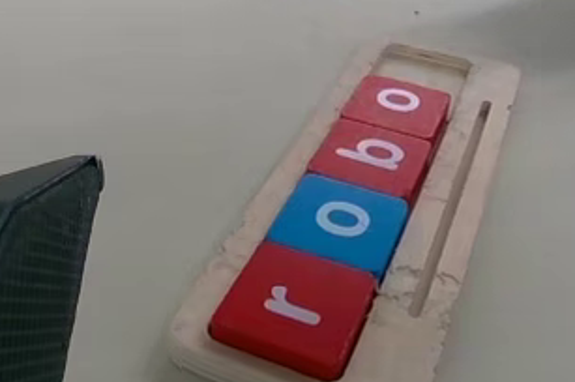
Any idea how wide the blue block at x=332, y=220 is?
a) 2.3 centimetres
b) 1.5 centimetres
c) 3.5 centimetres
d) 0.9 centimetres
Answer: c)
